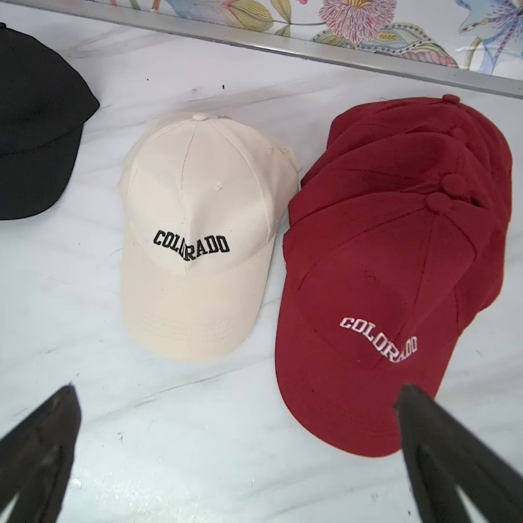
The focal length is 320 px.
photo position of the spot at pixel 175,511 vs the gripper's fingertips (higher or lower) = Lower.
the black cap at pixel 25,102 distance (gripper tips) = 15.9 in.
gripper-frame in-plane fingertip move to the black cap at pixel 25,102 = Left 9.6 in / up 1.5 in.
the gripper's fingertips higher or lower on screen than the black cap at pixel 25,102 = Lower.
